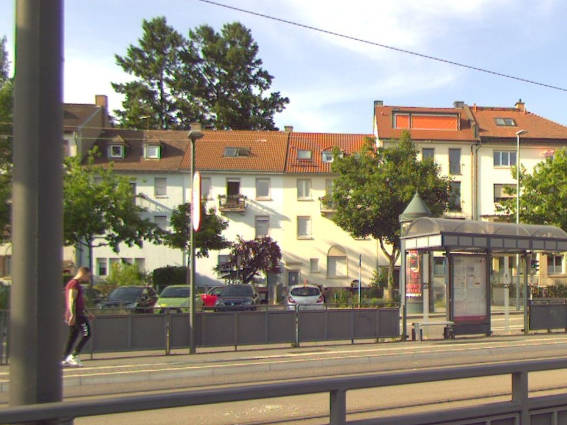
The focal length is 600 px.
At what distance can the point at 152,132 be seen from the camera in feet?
171

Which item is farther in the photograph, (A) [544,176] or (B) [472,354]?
(A) [544,176]

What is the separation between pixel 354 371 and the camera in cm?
1005

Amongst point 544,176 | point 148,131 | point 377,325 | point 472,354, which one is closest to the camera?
point 472,354

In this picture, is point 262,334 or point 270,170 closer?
point 262,334

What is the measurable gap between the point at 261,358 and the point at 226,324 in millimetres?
2927

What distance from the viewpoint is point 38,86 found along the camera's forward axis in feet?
5.10

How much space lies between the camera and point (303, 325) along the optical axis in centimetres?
1421

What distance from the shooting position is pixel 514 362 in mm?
10469

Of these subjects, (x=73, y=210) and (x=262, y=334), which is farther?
(x=73, y=210)

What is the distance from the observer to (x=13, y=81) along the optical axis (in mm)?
1498

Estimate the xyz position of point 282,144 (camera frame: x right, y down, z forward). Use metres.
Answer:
(0.07, -5.43, 51.96)

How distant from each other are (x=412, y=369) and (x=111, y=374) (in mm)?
4851

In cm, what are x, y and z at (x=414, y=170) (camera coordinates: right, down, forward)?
(830, -266, 3776)

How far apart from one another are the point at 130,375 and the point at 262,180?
45.1 meters

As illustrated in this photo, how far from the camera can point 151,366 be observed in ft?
33.4

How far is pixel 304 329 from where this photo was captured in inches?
558

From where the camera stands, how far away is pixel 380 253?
4796cm

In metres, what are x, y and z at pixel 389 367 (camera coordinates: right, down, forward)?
(1.88, 2.66, 10.47)

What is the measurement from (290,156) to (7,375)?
41599 mm

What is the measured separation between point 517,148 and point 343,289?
20.4 meters

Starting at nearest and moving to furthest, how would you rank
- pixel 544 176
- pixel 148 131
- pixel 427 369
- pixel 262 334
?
pixel 427 369, pixel 262 334, pixel 544 176, pixel 148 131

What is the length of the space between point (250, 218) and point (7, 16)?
157 feet
